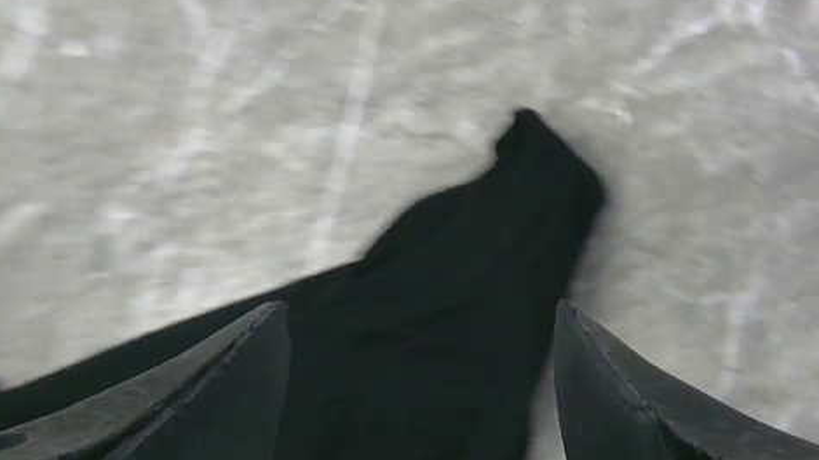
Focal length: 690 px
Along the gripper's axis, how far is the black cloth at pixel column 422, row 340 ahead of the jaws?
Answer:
Around 8.3 centimetres forward.
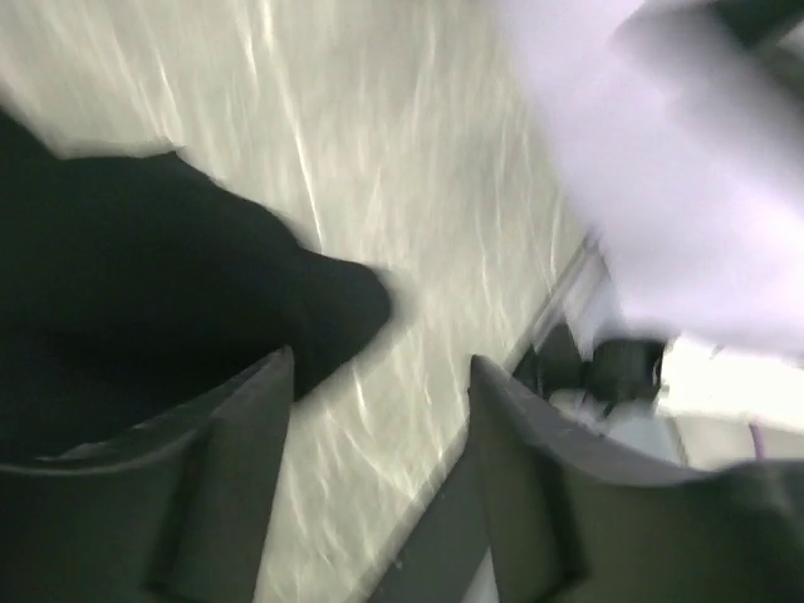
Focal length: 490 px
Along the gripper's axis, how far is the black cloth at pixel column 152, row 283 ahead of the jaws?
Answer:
Around 13.8 centimetres forward.
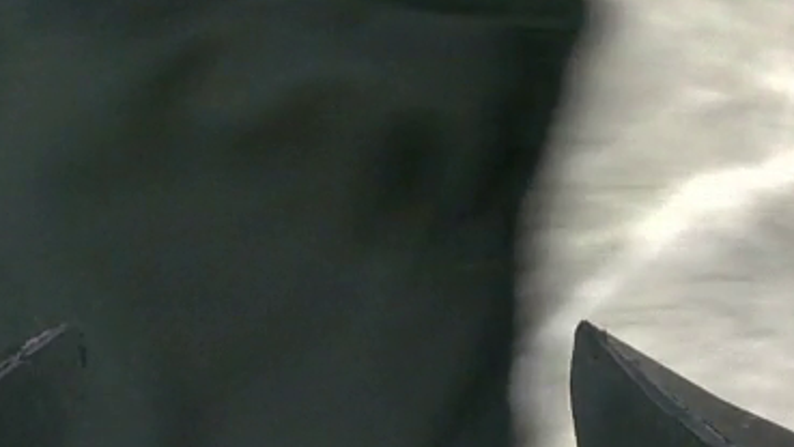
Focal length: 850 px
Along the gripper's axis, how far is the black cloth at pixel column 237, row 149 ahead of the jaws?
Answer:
Around 11.6 centimetres forward.
